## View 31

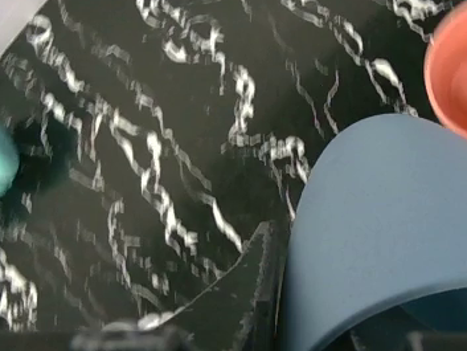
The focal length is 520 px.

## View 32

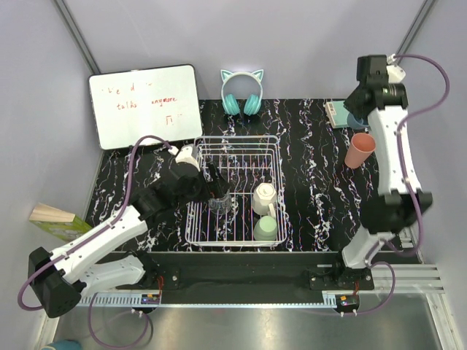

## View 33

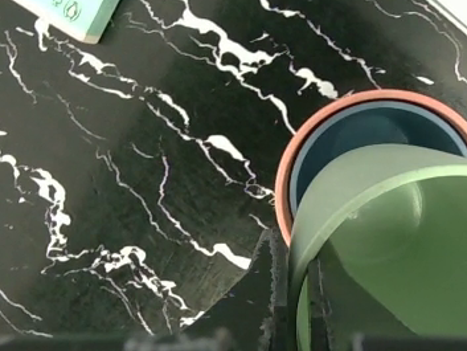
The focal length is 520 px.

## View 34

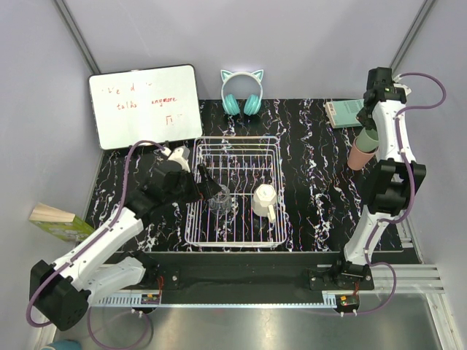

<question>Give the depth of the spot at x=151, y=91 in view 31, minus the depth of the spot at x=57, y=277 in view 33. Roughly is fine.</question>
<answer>118 millimetres.</answer>
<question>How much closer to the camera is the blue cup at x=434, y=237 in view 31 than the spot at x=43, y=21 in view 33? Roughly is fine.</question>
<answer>261 millimetres.</answer>
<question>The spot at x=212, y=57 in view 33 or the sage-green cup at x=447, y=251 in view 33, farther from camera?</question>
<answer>The spot at x=212, y=57 in view 33.</answer>
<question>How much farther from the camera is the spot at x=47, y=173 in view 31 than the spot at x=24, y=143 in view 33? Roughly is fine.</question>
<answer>184 millimetres.</answer>
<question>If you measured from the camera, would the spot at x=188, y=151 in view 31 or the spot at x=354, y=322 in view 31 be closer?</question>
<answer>The spot at x=354, y=322 in view 31.</answer>
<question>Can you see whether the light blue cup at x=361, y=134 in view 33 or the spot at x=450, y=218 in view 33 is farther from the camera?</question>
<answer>The light blue cup at x=361, y=134 in view 33.</answer>
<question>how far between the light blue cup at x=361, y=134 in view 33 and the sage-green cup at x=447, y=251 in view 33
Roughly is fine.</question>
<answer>127 millimetres.</answer>
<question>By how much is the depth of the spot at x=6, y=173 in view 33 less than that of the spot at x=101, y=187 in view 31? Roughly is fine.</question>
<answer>154 millimetres.</answer>
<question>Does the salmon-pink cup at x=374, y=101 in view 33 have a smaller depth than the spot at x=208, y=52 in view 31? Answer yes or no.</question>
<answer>Yes.</answer>
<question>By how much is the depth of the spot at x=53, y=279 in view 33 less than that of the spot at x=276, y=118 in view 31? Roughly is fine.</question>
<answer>71 millimetres.</answer>
